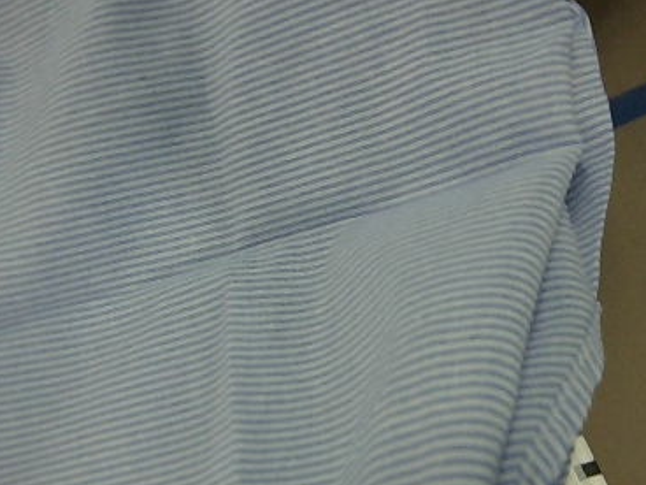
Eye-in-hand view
1. I want to know how far the point at [620, 405] is from the camera. Answer in centimetres.
The photo places the point at [620, 405] at a depth of 29.5 centimeters.
2. Find the distance between the point at [71, 297] and the camera. Answer in centimetres.
Looking through the camera, the point at [71, 297] is about 24.7 centimeters away.
3. Could you estimate how much farther the point at [617, 438] is from the camera than the point at [215, 174]? Answer in centimetres.
The front-to-back separation from the point at [215, 174] back to the point at [617, 438] is 5.8 centimeters.
4. Camera-wise, the point at [334, 436] or the point at [192, 53], which is closer?
Between the point at [192, 53] and the point at [334, 436], the nearer to the camera turns out to be the point at [334, 436].
5. Compute the depth of the point at [567, 394] in camera coordinates. Answer in centimetres.
The point at [567, 394] has a depth from the camera of 18.7 centimeters.
